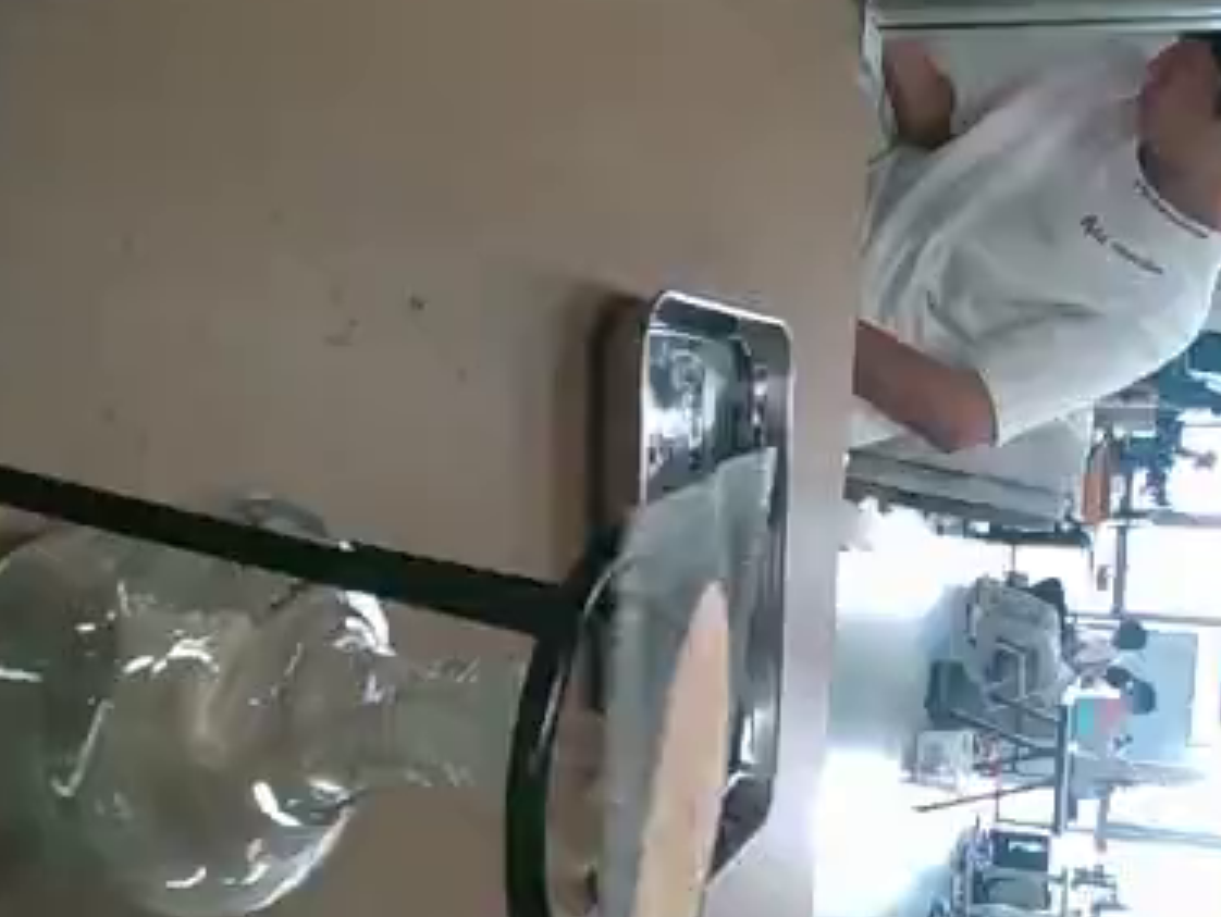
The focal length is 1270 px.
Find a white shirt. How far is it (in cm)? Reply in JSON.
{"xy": [1030, 259], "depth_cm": 145.2}
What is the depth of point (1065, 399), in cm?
146.4
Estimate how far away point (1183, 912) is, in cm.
597.0
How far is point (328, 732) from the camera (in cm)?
22.0
